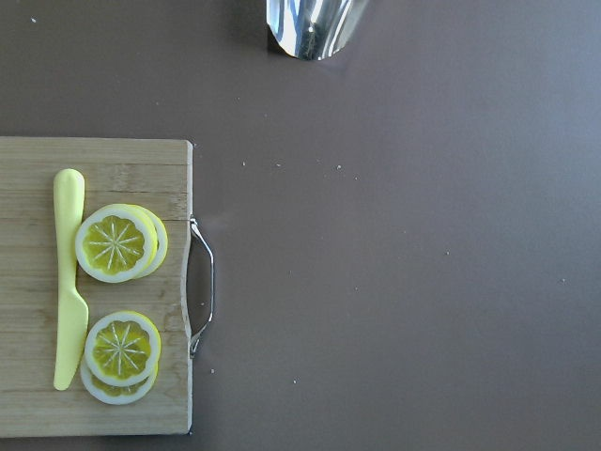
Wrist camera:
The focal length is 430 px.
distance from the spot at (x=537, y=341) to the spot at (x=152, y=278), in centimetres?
33.7 centimetres.

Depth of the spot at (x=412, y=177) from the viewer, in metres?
0.378 metres.

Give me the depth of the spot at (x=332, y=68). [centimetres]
37.2 centimetres.

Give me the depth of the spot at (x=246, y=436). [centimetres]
36.8 centimetres.

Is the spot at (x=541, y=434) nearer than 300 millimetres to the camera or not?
Nope.

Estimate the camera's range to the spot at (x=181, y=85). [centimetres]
36.4 centimetres.

